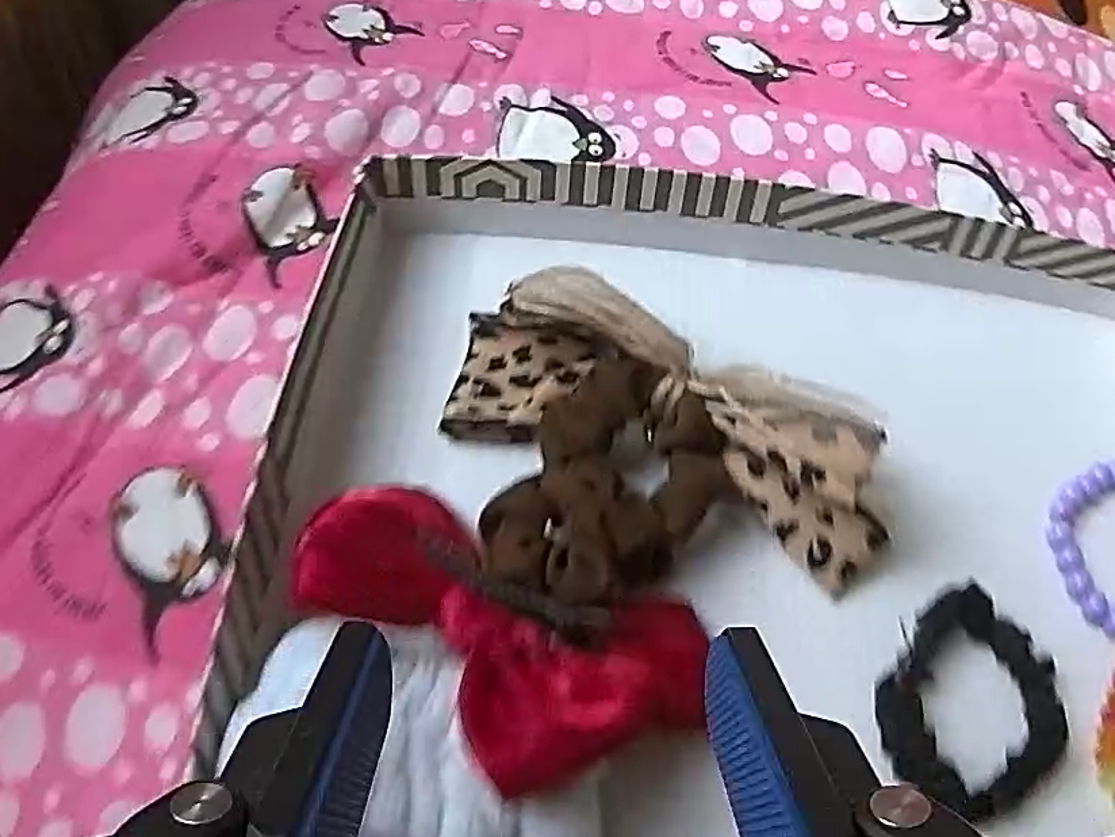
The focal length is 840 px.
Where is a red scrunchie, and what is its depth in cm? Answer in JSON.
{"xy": [543, 704], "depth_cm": 16.9}
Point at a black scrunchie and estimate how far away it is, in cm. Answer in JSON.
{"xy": [964, 607], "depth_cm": 21.2}
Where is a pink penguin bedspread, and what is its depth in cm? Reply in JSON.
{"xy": [16, 619], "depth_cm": 20.7}
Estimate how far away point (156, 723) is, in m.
0.198
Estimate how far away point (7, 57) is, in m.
0.399
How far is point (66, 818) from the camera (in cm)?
18.0
